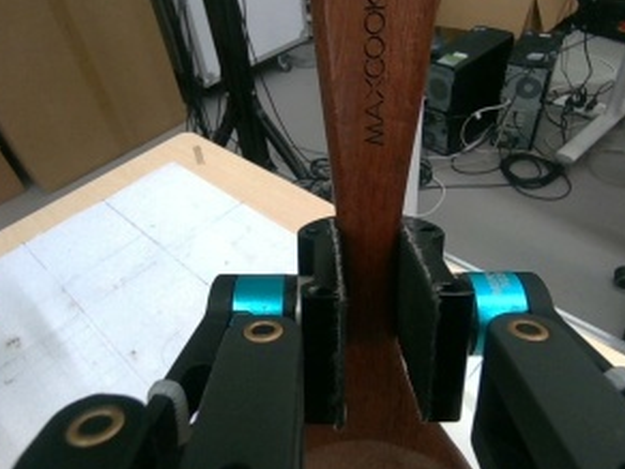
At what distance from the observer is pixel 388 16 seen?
0.257ft

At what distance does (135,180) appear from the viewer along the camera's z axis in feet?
2.502

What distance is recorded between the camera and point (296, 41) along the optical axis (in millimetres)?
2521

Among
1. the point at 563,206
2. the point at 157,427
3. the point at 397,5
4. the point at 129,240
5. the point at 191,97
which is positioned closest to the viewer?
the point at 157,427

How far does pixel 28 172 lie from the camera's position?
5.963 feet

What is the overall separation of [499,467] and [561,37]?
1.863 metres

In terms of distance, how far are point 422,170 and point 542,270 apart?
1.956ft

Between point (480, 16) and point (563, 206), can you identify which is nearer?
point (563, 206)

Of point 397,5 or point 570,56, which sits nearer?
point 397,5

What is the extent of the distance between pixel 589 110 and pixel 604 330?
104.1cm

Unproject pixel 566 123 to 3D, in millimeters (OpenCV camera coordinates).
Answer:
(1012, -444, 1838)

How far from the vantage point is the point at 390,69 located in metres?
0.082

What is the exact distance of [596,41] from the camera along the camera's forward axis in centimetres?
232.0

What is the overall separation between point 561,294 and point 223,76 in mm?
1227

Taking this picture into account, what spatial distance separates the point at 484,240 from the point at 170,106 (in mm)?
1489

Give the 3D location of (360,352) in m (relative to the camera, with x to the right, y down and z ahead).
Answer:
(0.011, 0.026, 0.104)

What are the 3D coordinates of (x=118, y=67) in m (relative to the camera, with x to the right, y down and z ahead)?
(-0.780, -0.673, 1.883)

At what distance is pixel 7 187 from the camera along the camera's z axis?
6.095 ft

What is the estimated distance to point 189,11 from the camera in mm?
1926

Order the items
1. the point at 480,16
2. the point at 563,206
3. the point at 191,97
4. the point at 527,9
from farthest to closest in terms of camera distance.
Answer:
the point at 480,16 > the point at 527,9 > the point at 191,97 > the point at 563,206

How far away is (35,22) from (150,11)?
440 mm

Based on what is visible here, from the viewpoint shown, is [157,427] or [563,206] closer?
[157,427]

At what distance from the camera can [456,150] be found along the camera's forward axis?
1796 millimetres
